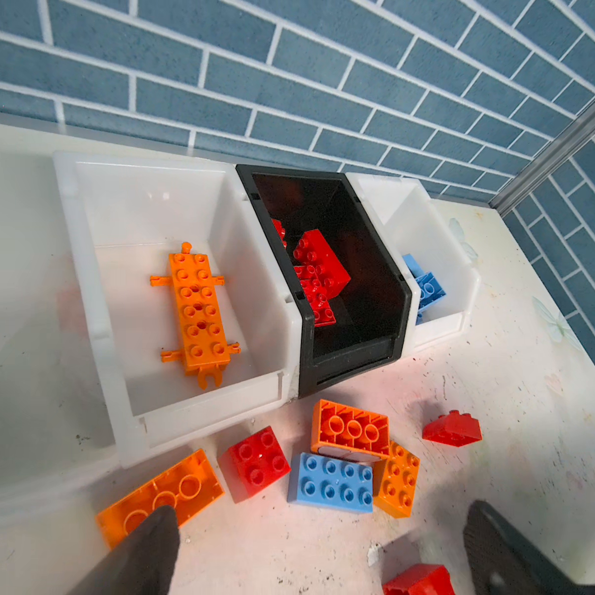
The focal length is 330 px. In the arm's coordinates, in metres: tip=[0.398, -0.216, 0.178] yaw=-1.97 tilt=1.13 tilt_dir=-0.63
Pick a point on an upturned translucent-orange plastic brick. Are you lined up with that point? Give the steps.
Upturned translucent-orange plastic brick: at (159, 494)
Going straight down, the gripper lands at: (208, 539)
Gap right in the picture ≈ -0.037 m
Gap up in the picture ≈ 0.020 m
Picture right, in the arm's axes = (cos(yaw), sin(yaw)) = (cos(-1.97), sin(-1.97)) = (-0.389, -0.921)
Picture up, in the arm's axes = (-sin(yaw), cos(yaw)) = (0.921, -0.389)
Move = gap right · picture right + gap up · picture up = -0.037 · (-0.389, -0.921) + 0.020 · (0.921, -0.389) = (0.033, 0.026) m
New position = tip + move = (0.398, -0.216) + (0.033, 0.026) = (0.431, -0.190) m
Distance to move = √(0.033² + 0.026²) = 0.042 m
Lined up (within 0.02 m)? 0.042 ≥ 0.02, so no
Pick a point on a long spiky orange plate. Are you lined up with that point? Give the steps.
Long spiky orange plate: at (198, 313)
Going straight down, the gripper lands at: (208, 539)
Gap right in the picture ≈ -0.040 m
Gap up in the picture ≈ 0.141 m
Picture right, in the arm's axes = (cos(yaw), sin(yaw)) = (cos(-1.97), sin(-1.97)) = (-0.389, -0.921)
Picture up, in the arm's axes = (-sin(yaw), cos(yaw)) = (0.921, -0.389)
Move = gap right · picture right + gap up · picture up = -0.040 · (-0.389, -0.921) + 0.141 · (0.921, -0.389) = (0.145, -0.018) m
New position = tip + move = (0.398, -0.216) + (0.145, -0.018) = (0.543, -0.234) m
Distance to move = √(0.145² + (-0.018)²) = 0.146 m
Lined up (within 0.02 m)? 0.146 ≥ 0.02, so no
